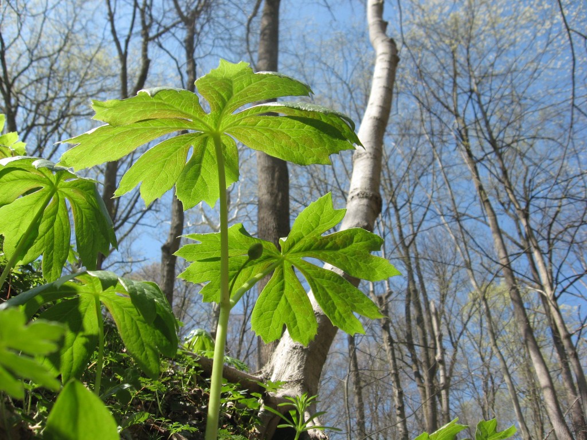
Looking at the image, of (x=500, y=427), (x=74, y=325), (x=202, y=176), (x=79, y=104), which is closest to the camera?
(x=74, y=325)

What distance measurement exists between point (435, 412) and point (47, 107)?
7801 millimetres

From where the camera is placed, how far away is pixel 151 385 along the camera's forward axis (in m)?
1.00

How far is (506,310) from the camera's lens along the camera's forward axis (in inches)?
379

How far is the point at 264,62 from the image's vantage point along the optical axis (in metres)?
4.24

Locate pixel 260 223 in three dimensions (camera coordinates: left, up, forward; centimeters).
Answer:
(26, -2, 315)

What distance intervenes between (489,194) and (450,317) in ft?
11.9

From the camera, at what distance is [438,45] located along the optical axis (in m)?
6.80

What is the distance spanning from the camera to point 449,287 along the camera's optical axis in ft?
27.6

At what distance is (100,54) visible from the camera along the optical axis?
913cm

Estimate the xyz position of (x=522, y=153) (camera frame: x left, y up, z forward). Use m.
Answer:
(-2.80, 0.81, 4.95)

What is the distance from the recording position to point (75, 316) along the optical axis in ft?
2.27

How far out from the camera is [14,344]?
0.70 feet

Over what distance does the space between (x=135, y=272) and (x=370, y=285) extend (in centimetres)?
777

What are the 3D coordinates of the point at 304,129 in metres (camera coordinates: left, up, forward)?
(-0.02, 0.16, 0.73)

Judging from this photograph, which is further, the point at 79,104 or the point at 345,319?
the point at 79,104

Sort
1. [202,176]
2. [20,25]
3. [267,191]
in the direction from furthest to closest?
[20,25], [267,191], [202,176]

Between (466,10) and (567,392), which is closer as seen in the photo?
(567,392)

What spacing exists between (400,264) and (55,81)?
7703mm

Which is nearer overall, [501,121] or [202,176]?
[202,176]

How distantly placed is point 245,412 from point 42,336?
42.9 inches

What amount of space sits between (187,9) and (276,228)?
5.97 metres

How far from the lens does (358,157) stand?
184 centimetres
